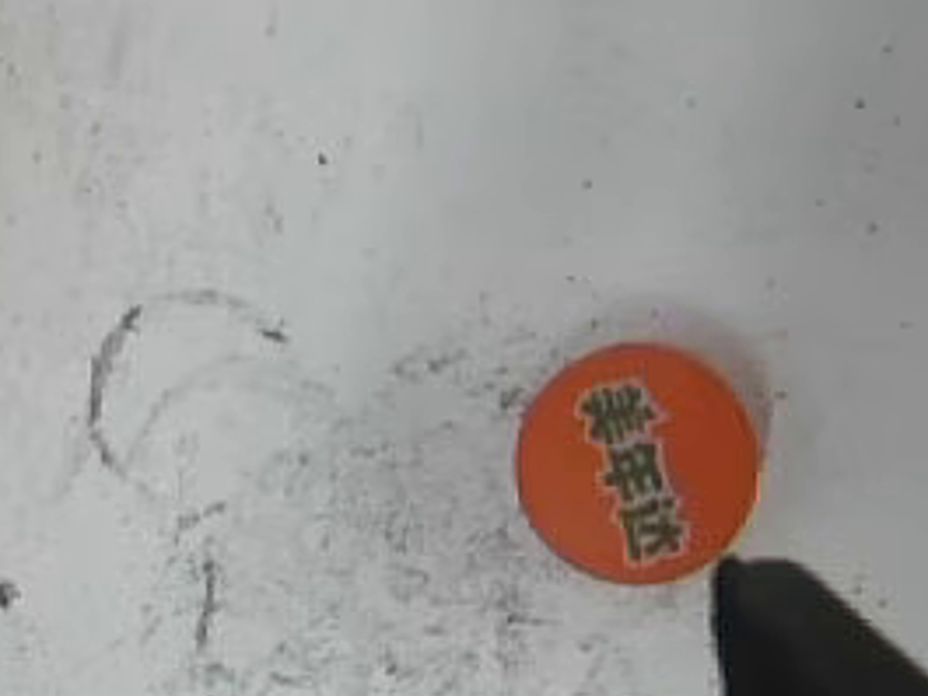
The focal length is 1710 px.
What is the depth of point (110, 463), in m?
0.233
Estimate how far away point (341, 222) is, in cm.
22.4
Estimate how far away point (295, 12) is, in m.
0.224
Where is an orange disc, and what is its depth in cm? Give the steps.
Pixel: (639, 449)
Opposite edges: (553, 381), (724, 551)
Size in the image = √((724 − 553)² + (551 − 381)²) = 241 px
True size ≈ 2.9 cm
Distance from the camera = focal length × true size ÷ size in the image = 1710 × 2.9 ÷ 241 = 20.6 cm
